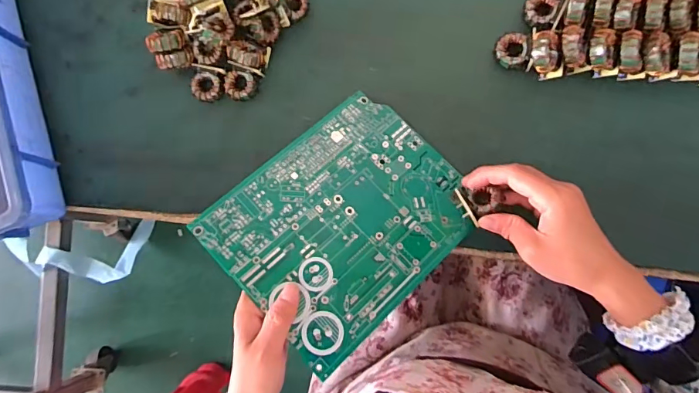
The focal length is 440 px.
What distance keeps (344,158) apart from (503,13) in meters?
0.216

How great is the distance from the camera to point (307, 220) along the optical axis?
397mm

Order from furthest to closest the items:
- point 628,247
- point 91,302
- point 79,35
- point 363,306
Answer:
point 91,302 → point 79,35 → point 628,247 → point 363,306

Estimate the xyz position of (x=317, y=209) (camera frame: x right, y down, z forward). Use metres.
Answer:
(-0.030, 0.012, 0.401)

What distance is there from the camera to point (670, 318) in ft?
1.081

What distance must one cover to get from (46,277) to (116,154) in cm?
63.6

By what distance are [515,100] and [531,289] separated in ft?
0.762

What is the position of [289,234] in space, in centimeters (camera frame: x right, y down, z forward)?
(-5.4, 3.4, 39.1)

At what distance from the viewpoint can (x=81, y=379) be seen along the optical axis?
3.309 ft

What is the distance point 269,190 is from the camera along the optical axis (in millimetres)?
402

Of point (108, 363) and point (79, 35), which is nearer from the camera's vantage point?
point (79, 35)

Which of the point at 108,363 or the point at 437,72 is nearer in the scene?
the point at 437,72

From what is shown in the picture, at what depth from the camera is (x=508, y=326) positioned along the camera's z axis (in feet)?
1.732

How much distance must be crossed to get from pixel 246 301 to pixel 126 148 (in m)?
0.239

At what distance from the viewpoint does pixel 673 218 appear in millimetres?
409

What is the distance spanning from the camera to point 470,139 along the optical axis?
1.457ft

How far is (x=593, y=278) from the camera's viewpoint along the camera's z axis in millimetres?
343

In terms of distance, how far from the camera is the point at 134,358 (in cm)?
110.1

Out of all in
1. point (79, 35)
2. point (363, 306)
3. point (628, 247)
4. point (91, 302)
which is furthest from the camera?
point (91, 302)

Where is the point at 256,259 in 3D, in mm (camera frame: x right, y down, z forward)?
(-81, 55, 379)

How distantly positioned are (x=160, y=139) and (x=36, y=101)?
138 millimetres

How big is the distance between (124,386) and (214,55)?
932mm

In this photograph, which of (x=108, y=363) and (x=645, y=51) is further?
(x=108, y=363)
